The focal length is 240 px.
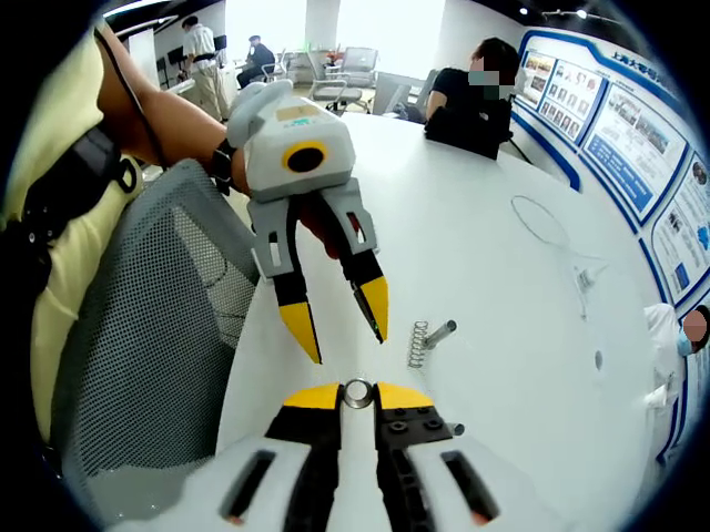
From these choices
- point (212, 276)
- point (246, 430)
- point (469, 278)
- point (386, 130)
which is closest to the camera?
point (246, 430)

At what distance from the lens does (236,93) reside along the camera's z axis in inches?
88.98

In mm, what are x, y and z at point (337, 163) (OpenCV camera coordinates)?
(-14, -74, 144)

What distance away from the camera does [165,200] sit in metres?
0.156

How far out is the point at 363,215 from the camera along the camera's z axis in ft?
0.575

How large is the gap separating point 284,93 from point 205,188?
137 mm

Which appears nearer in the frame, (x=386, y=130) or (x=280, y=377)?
(x=280, y=377)

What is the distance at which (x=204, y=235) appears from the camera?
210mm

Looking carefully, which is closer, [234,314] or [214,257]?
[214,257]

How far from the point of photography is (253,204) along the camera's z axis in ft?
0.524

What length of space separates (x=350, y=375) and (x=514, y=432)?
221mm

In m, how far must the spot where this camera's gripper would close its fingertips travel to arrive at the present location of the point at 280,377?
0.128

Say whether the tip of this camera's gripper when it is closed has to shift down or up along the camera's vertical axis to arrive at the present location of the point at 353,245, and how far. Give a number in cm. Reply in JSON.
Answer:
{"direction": "up", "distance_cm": 8.2}

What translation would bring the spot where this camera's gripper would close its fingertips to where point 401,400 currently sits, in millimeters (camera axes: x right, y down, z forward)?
(14, -7, -37)

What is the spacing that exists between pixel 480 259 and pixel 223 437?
408 mm

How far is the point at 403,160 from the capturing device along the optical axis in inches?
17.93

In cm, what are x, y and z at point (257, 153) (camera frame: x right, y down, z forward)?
(-5.8, -6.9, 11.3)

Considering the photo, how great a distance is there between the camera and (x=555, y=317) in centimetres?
28.1

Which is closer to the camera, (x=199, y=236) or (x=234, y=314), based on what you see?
(x=199, y=236)

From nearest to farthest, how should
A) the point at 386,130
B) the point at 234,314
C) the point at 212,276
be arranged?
the point at 212,276
the point at 234,314
the point at 386,130

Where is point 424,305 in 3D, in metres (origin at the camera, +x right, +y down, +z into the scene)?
(0.079, 0.038, 0.274)

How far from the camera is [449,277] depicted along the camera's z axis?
0.299 m

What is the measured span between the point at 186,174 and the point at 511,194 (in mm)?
613

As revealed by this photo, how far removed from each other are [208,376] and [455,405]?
0.910ft

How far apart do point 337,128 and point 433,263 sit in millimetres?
234

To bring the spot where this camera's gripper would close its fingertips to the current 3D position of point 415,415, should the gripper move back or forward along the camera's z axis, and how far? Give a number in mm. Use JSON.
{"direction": "back", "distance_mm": 50}

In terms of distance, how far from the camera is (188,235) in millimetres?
190
